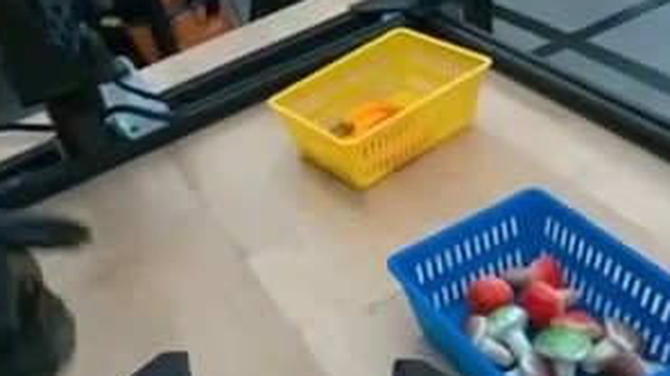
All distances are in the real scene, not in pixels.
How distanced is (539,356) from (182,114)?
442 millimetres

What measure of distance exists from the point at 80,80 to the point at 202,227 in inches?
6.93

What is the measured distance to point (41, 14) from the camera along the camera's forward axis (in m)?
0.557

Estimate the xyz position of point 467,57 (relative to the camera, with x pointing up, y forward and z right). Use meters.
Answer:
(0.105, 0.635, 0.104)

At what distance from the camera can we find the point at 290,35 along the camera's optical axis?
820mm

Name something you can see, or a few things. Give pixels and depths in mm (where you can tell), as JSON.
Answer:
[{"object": "blue basket", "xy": [564, 325], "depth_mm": 430}, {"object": "yellow basket", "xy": [383, 100]}]

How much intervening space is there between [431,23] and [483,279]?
1.277 feet

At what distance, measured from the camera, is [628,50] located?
2.348m

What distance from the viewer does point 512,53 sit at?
0.712 m

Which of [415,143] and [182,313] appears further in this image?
[415,143]

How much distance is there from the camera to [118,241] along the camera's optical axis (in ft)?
2.003

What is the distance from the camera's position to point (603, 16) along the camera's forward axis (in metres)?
2.544

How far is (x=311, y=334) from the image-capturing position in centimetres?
49.1

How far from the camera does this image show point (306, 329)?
0.495 m

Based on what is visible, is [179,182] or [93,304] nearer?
[93,304]

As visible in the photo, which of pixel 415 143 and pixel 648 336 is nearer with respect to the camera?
pixel 648 336

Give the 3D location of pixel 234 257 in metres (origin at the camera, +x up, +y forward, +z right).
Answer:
(-0.054, 0.569, -0.080)

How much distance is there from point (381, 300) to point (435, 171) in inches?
5.76
